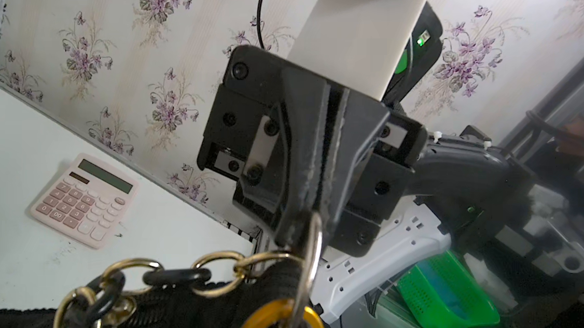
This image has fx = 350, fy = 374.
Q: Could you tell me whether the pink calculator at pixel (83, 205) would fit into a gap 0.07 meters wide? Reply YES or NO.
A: NO
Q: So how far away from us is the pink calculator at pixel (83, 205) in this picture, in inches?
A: 22.4
